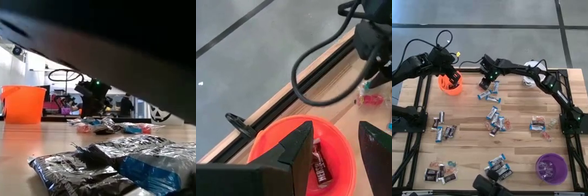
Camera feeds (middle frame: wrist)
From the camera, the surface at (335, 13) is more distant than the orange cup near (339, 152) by 128.9 centimeters.
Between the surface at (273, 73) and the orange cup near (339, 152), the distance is 127.7 centimeters.
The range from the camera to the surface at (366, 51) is 23.6 centimeters.
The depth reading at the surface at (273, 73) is 146.7 centimeters.
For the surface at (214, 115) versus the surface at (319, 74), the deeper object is the surface at (214, 115).
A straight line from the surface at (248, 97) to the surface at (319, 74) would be 113.0 centimeters long.
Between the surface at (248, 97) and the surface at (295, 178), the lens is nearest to the surface at (295, 178).
